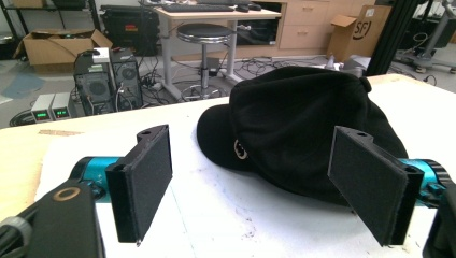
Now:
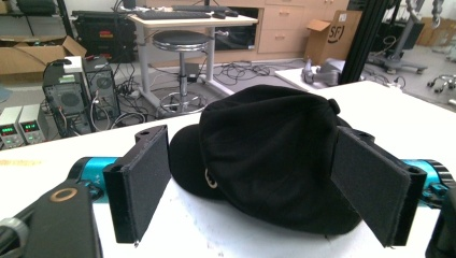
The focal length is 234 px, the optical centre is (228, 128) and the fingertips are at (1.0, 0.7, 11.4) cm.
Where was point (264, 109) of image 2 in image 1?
[294, 85]
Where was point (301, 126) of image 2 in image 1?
[331, 103]
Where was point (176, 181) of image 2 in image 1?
[205, 154]
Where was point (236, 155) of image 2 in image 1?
[266, 127]
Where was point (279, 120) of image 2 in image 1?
[308, 97]
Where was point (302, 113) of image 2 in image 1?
[333, 90]
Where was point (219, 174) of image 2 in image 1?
[250, 144]
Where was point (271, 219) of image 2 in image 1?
[300, 188]
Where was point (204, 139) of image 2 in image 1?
[235, 112]
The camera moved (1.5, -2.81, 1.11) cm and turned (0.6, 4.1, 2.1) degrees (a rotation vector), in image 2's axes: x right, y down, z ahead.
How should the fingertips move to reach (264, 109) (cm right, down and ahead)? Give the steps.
Match in image 1: (294, 85)
Lens distortion: small
Without the rotation = (294, 85) rotated by (-0.6, -4.1, -2.1) degrees = (275, 86)
Parallax in y = 86 - 109 = -23 px
Pixels from centre = 86 - 128 = -42 px
Depth = (focal length · move down - pixels from centre · move ahead) / parallax = (234 · (-2.81) - (-42) · 1.11) / (-23) = (-657.54 - (-46.62)) / (-23) = -610.92 / (-23) = 26.6 cm
Right of the camera = (x - centre x) · depth / focal length = (264 - 228) · 26.6 / 234 = 4.1 cm
Down from the camera = (y - centre y) · depth / focal length = (109 - 128) · 26.6 / 234 = -2.2 cm
Offset = (right, down, depth) - fingertips = (4.1, -2.2, 26.6) - (1.0, 0.7, 11.4) = (3.1, -2.9, 15.2) cm
Between the fingers? no
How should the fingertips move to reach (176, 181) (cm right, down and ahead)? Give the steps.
Match in image 1: (205, 154)
Lens distortion: small
Without the rotation = (205, 154) rotated by (-0.6, -4.1, -2.1) degrees = (189, 158)
Parallax in y = 158 - 181 = -23 px
Pixels from centre = 158 - 128 = 30 px
Depth = (focal length · move down - pixels from centre · move ahead) / parallax = (234 · (-2.81) - 30 · 1.11) / (-23) = (-657.54 - 33.3) / (-23) = -690.84 / (-23) = 30.0 cm
Right of the camera = (x - centre x) · depth / focal length = (176 - 228) · 30.0 / 234 = -6.7 cm
Down from the camera = (y - centre y) · depth / focal length = (181 - 128) · 30.0 / 234 = 6.8 cm
Offset = (right, down, depth) - fingertips = (-6.7, 6.8, 30.0) - (1.0, 0.7, 11.4) = (-7.7, 6.1, 18.6) cm
Between the fingers? no
